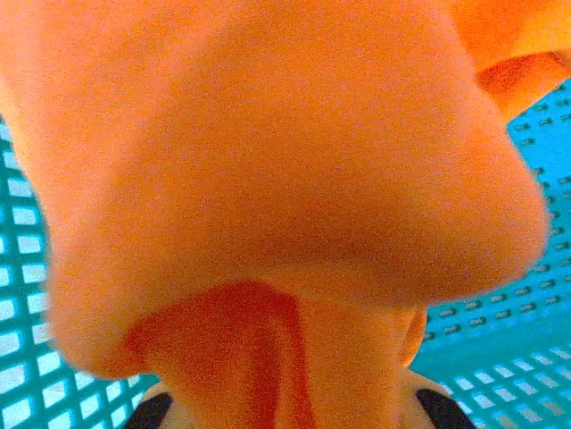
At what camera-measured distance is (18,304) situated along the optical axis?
0.17 m

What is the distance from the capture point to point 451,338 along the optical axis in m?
0.19

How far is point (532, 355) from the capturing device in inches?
7.21

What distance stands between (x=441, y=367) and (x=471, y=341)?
0.076ft

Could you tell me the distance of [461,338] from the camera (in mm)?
188

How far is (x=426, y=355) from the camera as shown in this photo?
184mm

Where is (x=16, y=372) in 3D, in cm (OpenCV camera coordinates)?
(-13.4, 7.7, 16.9)

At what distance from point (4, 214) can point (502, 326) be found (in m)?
0.27

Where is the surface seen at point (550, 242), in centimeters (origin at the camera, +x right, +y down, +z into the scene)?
(15.0, 1.6, 19.6)

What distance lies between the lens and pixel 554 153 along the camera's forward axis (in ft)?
0.67

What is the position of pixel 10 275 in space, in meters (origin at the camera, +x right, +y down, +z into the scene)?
(-0.143, 0.031, 0.176)

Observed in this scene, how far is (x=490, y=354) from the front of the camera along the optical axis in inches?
7.26

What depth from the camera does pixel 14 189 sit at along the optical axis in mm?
183

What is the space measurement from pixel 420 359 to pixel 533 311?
71 millimetres

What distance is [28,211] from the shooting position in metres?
0.18
